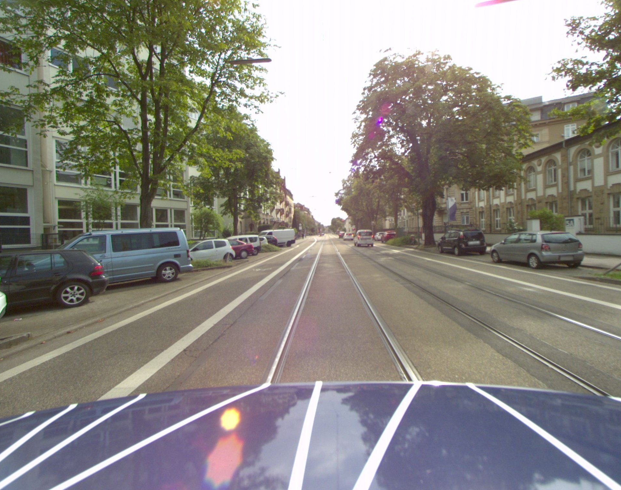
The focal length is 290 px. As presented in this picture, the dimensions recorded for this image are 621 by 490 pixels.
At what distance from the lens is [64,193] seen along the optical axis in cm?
1871

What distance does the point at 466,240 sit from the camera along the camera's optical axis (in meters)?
16.9

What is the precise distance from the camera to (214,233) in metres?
36.8

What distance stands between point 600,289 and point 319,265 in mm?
10439

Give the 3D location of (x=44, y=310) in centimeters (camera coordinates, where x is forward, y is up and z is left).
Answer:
(720, -153, 629)

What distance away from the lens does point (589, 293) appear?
7.21 m

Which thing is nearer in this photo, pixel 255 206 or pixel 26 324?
pixel 26 324

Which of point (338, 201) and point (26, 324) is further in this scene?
point (338, 201)

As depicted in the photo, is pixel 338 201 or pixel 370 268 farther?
pixel 338 201

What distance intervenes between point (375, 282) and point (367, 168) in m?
22.1

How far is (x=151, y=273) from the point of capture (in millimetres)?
10272

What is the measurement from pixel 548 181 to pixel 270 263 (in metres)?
24.5

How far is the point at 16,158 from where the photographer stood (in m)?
14.2

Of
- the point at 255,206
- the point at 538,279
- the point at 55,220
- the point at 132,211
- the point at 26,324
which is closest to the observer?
the point at 26,324

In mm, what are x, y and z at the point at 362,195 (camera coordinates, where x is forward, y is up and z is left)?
(52235, 8988, -9299)

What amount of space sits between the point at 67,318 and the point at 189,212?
2308 cm

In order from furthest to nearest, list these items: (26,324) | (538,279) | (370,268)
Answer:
1. (370,268)
2. (538,279)
3. (26,324)

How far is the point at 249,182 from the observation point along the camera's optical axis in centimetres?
2382

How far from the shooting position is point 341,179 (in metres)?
71.7

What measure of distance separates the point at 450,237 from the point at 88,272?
708 inches

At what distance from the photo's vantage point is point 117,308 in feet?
24.7

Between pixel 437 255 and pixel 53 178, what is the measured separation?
24489 mm

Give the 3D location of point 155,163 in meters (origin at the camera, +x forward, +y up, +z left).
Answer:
(13.39, 3.71, 7.00)
